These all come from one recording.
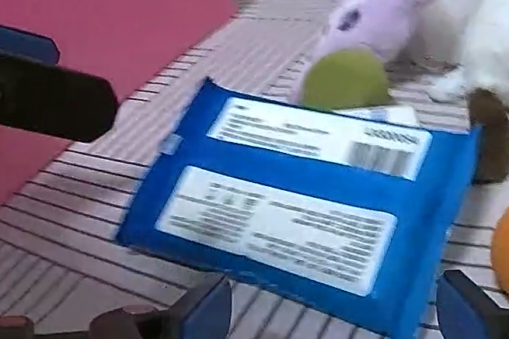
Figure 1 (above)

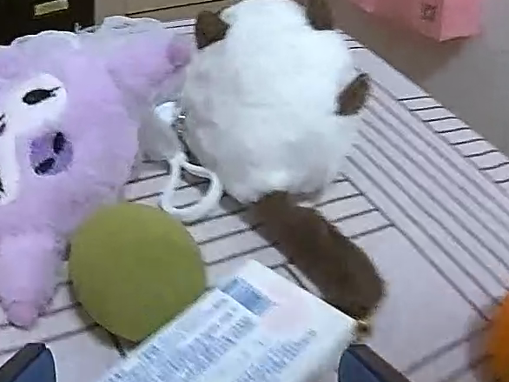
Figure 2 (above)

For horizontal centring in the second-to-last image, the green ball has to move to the left.
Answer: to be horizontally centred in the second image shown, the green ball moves right.
